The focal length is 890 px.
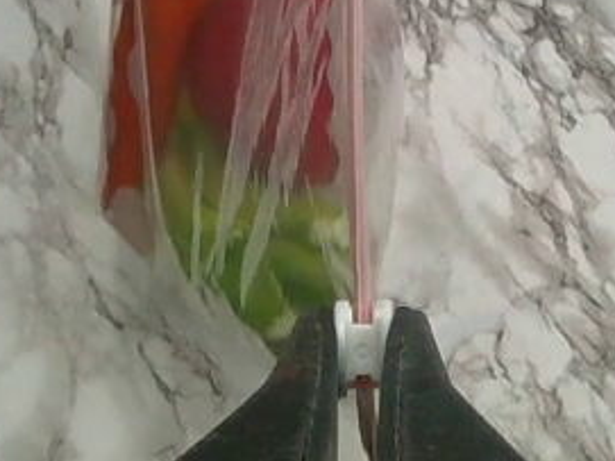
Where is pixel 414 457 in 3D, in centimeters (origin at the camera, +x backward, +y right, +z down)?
(-8.5, 1.0, 2.2)

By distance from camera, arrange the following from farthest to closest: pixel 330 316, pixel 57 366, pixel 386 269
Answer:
pixel 386 269, pixel 57 366, pixel 330 316

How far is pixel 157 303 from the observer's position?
0.437 meters

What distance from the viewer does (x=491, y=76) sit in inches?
20.85

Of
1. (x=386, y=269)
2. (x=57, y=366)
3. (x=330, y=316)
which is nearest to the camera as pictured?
(x=330, y=316)

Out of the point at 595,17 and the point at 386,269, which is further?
the point at 595,17

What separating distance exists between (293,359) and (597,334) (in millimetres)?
378

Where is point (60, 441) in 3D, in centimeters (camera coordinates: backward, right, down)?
(-40.3, -10.6, 9.2)

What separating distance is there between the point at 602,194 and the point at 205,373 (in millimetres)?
246

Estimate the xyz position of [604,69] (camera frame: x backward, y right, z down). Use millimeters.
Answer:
(-545, 188, -102)

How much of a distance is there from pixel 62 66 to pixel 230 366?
0.622 ft

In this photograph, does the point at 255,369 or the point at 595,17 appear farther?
the point at 595,17

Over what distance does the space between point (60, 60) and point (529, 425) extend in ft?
1.023

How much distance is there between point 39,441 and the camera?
15.82 inches

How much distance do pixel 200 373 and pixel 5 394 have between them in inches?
3.32

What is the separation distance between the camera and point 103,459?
0.401 metres

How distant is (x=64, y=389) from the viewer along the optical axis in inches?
16.27

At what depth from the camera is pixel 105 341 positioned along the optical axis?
425mm

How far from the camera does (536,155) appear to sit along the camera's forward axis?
507mm

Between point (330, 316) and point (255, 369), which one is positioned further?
point (255, 369)

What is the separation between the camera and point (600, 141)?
20.39 inches

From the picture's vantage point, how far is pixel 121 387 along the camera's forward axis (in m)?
0.417

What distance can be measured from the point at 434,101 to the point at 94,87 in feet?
0.619
